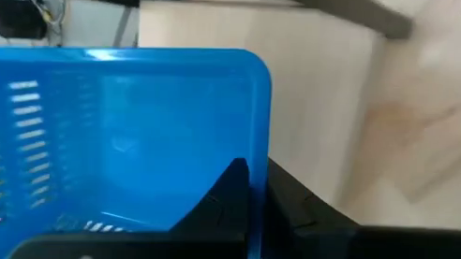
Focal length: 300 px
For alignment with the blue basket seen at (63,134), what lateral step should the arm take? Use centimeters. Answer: Left by 11 centimeters
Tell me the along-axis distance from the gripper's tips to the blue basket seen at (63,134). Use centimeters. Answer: 7 centimeters
